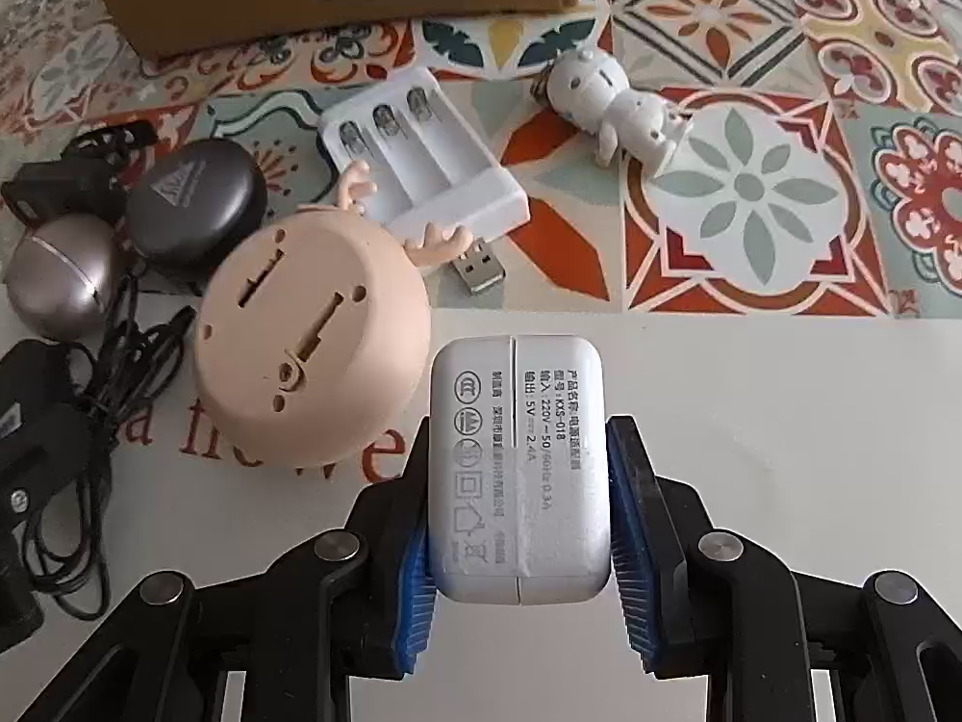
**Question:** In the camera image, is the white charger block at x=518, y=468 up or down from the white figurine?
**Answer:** down

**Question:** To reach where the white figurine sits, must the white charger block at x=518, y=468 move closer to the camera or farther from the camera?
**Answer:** farther

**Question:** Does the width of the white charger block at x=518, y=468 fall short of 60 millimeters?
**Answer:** yes

